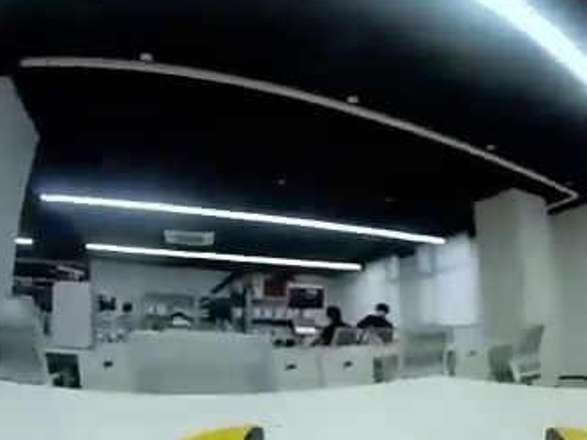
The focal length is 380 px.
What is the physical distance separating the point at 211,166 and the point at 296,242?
1.867 metres

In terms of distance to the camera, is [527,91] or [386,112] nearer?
[527,91]

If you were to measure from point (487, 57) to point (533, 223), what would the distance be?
2.693m

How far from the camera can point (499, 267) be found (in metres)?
4.016

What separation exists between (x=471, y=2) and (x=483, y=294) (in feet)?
11.668

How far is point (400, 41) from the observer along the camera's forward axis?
89.31 inches

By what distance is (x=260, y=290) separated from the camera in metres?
5.019

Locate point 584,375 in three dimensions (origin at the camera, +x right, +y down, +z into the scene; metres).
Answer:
(3.473, 1.857, 3.209)

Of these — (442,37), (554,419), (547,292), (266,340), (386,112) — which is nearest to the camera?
(554,419)

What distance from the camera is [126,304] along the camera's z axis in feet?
15.228

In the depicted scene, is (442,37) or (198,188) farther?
(198,188)

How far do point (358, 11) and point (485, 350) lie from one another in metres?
2.934

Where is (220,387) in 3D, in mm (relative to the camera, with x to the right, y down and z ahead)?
(-255, 505, 1073)

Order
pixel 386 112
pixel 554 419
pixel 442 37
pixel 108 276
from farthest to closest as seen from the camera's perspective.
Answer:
1. pixel 108 276
2. pixel 386 112
3. pixel 442 37
4. pixel 554 419

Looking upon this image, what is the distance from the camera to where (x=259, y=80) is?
2.740m

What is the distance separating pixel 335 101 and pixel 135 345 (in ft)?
7.943

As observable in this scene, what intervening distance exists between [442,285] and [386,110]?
123.01 inches

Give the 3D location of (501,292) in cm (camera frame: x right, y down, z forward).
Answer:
(246.7, 83.8, 389.3)

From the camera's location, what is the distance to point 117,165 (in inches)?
154.48

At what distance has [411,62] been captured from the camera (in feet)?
7.993

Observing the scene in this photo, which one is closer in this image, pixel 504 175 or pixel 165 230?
pixel 504 175

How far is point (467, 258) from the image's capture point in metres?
4.834

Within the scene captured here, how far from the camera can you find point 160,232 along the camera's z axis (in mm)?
5002
